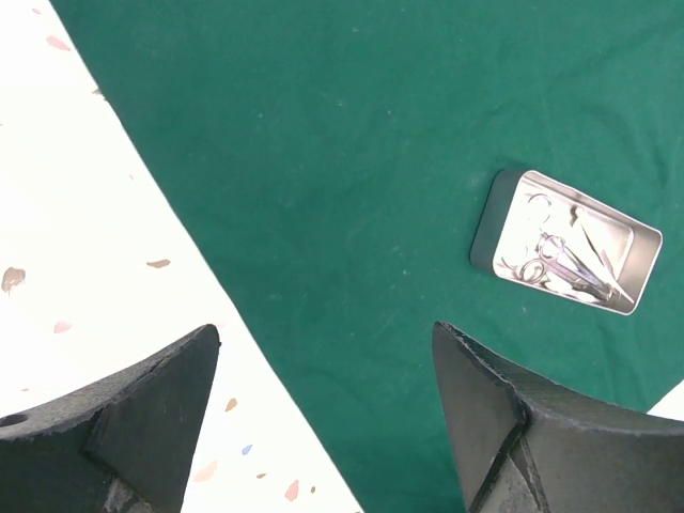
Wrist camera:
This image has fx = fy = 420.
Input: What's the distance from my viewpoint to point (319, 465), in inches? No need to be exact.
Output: 13 inches.
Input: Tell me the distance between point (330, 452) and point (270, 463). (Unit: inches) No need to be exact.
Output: 2 inches.
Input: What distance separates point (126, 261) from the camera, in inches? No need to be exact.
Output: 10 inches.
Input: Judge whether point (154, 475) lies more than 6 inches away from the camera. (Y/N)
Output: N.
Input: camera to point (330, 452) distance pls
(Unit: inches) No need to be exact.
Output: 13 inches.
